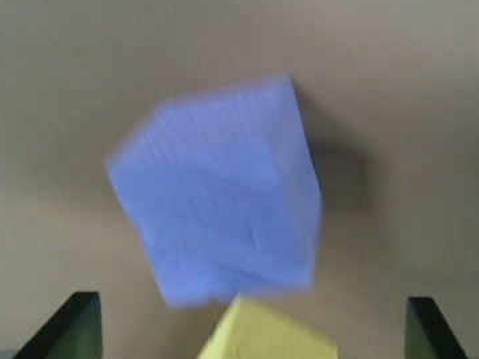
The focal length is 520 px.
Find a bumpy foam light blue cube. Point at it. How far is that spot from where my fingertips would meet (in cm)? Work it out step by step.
Where the fingertips would meet: at (254, 322), depth ≈ 16.4 cm
Bumpy foam light blue cube: at (216, 184), depth ≈ 17.0 cm
Ahead = object depth - fingertip depth = 17.0 - 16.4 = 0.6 cm
Right of the fingertips ≈ -1.3 cm
Down from the fingertips ≈ -4.3 cm
Straight-line distance = √(ahead² + right² + down²) = √(0.6² + (-1.3)² + (-4.3)²) = 4.5 cm
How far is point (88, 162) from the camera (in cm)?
24.2
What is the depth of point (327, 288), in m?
0.252
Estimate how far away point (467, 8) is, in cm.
19.1
